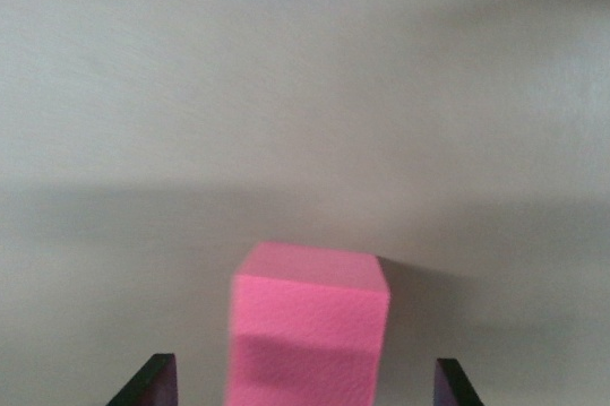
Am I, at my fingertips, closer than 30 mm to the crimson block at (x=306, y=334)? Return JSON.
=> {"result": true}
